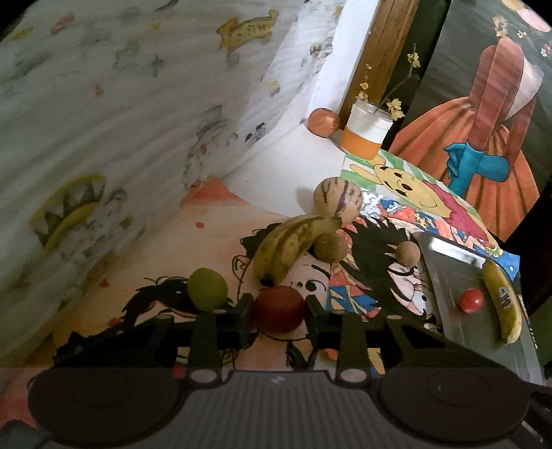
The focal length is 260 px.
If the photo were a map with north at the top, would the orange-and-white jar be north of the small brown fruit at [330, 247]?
Yes
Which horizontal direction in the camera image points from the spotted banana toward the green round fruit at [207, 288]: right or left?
Left
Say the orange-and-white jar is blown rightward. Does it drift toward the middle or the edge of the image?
The edge
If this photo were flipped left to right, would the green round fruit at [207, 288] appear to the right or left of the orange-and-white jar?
Right
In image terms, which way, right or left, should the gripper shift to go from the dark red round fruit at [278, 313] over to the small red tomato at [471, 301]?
Right
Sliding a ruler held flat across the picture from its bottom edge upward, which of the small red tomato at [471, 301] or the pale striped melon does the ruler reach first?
The small red tomato
